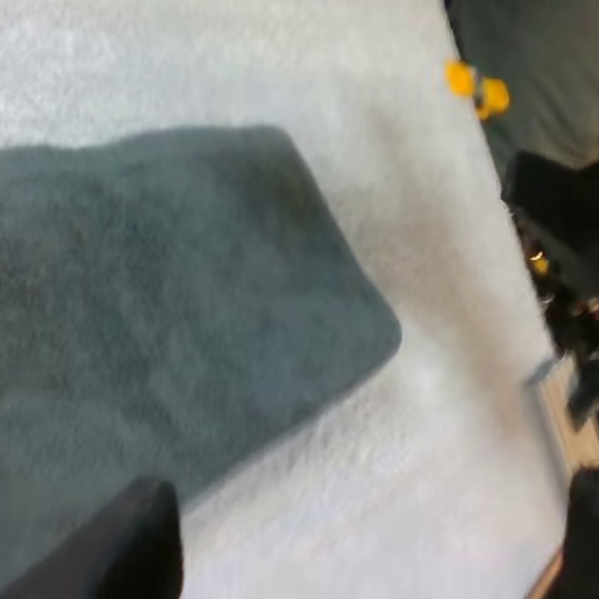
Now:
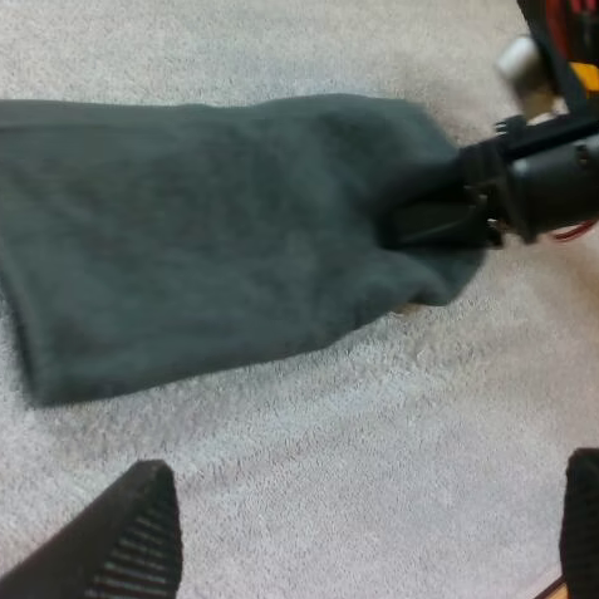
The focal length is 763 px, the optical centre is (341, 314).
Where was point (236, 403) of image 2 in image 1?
hidden
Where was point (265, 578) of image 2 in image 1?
out of view
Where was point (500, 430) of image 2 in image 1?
[430, 533]
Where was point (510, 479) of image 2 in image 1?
[438, 589]
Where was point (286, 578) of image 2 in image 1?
out of view
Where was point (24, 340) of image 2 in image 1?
out of view
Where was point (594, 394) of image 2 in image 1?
[503, 470]
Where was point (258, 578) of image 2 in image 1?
out of view
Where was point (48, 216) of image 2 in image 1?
out of view
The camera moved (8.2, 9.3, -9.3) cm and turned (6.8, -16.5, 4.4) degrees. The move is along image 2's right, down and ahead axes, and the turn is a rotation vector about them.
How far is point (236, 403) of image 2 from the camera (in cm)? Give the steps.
Same point in image 1: hidden, so can't triangulate
Depth by eye ≈ 37.8 cm
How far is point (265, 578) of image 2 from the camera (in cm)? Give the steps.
Same point in image 1: out of view, so can't triangulate
Depth by eye ≈ 35.5 cm
